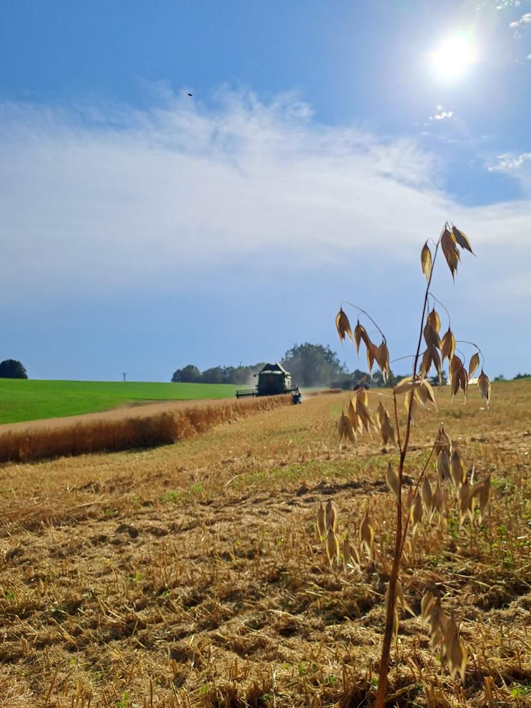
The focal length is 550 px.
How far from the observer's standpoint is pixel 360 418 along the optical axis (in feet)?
7.95

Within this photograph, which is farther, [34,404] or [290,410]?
[34,404]

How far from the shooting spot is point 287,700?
148 inches

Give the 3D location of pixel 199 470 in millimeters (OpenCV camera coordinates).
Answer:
(-1446, 2558, 12089)

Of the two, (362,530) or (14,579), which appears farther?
(14,579)

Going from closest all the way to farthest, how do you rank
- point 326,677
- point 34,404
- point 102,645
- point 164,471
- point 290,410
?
point 326,677
point 102,645
point 164,471
point 290,410
point 34,404

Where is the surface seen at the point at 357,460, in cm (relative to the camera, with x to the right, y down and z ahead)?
(181, 211, 1095)

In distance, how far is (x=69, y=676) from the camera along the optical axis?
452 cm

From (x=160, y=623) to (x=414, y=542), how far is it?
267 centimetres

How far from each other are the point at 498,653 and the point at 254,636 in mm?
1931

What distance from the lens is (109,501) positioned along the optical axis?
32.7 feet

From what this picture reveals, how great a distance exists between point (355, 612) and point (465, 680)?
1.36 metres

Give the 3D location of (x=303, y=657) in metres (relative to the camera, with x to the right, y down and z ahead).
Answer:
(0.29, 2.34, 4.24)

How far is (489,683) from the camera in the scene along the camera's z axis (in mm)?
3355

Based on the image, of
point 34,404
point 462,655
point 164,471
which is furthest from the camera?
point 34,404

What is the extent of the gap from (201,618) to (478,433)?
9.89 meters

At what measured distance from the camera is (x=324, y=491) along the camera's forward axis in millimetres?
8786

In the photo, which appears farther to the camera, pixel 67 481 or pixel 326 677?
pixel 67 481

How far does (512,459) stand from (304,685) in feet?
21.5

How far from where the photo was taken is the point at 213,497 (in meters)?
9.26

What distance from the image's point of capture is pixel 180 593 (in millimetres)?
5680

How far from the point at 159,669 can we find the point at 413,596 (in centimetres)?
228

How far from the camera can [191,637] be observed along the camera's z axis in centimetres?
476
